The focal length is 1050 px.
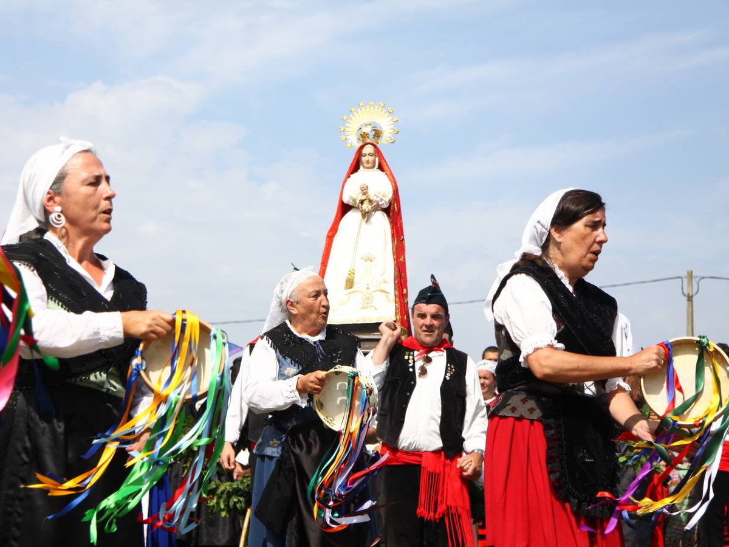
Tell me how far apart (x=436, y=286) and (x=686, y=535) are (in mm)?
3731

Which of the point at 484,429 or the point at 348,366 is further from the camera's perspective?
the point at 484,429

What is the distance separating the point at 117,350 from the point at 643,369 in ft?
6.51

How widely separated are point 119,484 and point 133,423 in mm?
218

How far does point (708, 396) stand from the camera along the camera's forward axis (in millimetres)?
4244

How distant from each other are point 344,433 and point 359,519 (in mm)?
441

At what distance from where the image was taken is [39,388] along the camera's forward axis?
328 centimetres

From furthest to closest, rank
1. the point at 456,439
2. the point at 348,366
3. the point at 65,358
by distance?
1. the point at 456,439
2. the point at 348,366
3. the point at 65,358

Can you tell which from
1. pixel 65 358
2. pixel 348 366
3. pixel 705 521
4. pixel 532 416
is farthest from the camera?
pixel 705 521

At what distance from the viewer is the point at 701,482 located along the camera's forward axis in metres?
8.34

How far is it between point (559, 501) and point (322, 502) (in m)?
1.50

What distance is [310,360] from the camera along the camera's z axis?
225 inches

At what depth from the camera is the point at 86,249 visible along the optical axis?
3708 millimetres

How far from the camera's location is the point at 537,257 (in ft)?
14.5

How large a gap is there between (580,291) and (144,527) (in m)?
2.05

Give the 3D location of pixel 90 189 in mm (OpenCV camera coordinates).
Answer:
(-964, -296, 3669)

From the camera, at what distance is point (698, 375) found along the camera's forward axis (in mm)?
4185

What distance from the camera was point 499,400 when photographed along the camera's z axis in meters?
4.42

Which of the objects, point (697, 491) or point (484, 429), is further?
point (697, 491)

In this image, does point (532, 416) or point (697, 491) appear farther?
point (697, 491)

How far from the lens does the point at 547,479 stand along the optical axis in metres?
4.19

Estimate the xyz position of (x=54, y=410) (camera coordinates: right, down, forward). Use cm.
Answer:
(-101, 45, 339)

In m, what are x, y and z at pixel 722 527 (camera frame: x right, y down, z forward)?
(2.84, 2.01, 8.34)
